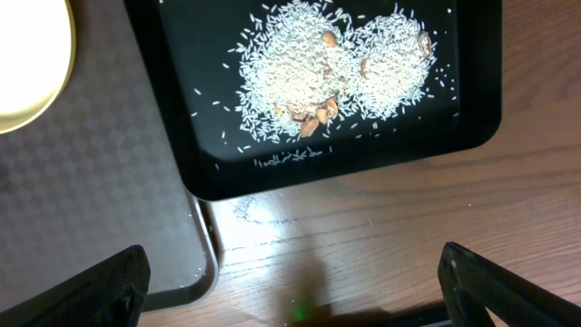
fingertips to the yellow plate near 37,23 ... Left: 8.1 in, up: 3.0 in, forward: 7.5 in.
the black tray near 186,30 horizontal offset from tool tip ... Left: 3.4 in.
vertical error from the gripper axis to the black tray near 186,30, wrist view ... Up: 2.7 in.
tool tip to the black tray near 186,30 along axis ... 7.9 in.
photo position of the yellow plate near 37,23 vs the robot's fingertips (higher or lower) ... Higher.
